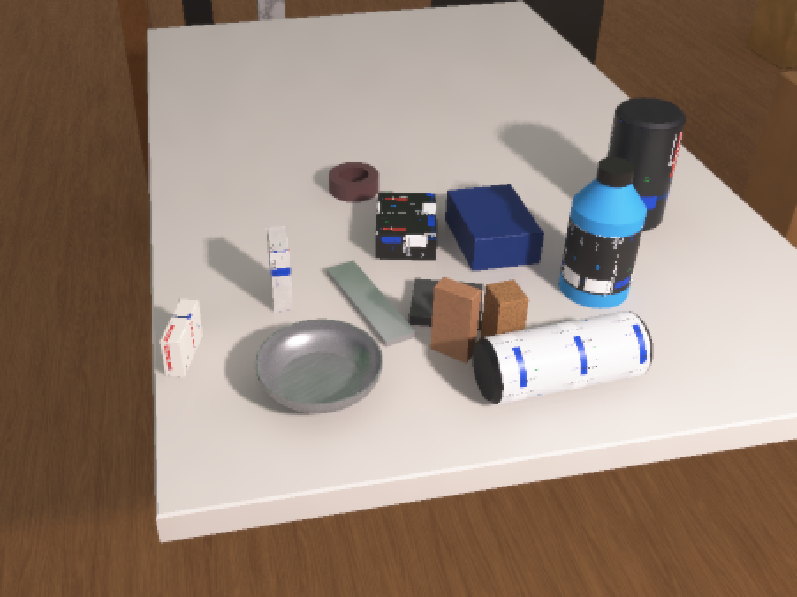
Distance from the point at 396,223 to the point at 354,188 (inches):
3.9 inches
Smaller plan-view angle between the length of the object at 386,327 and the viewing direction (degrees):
30°
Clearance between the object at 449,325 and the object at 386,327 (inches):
0.7 inches
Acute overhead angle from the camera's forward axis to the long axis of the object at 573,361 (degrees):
71°
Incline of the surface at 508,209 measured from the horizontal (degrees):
0°
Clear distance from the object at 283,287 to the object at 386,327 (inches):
1.5 inches
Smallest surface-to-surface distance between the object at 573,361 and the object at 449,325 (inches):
0.5 inches
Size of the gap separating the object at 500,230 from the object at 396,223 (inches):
0.4 inches
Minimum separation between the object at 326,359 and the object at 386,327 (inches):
1.0 inches
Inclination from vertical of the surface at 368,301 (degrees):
89°
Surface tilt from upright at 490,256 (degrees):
0°
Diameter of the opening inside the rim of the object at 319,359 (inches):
3.9 inches
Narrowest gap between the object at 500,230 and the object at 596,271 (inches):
1.0 inches
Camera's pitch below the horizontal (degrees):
38°
